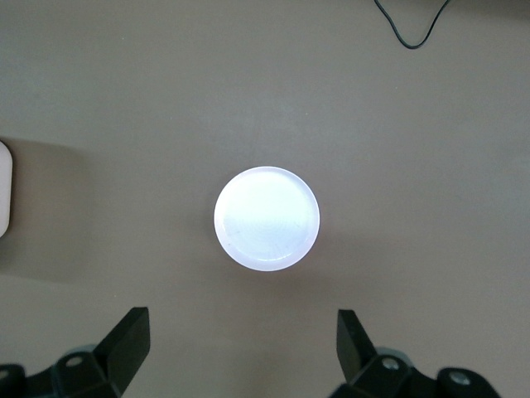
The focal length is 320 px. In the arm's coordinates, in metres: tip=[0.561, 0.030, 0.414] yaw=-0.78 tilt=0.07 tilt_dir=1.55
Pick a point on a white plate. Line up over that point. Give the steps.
White plate: pixel (266, 215)
Going straight down, the gripper lands at: (270, 218)
Error right in the picture ≈ -0.008 m
Error up in the picture ≈ 0.006 m
Picture right, in the arm's axes = (cos(yaw), sin(yaw)) = (cos(-0.78), sin(-0.78)) = (0.711, -0.703)
Picture up, in the arm's axes = (-sin(yaw), cos(yaw)) = (0.703, 0.711)
Move = error right · picture right + error up · picture up = -0.008 · (0.711, -0.703) + 0.006 · (0.703, 0.711) = (-0.001, 0.010) m
Target = tip + move = (0.561, 0.030) + (-0.001, 0.010) = (0.560, 0.040) m
Length of the move = √((-0.001)² + 0.010²) = 0.010 m
Lined up before moving (within 0.02 m)? 0.010 < 0.02, so yes
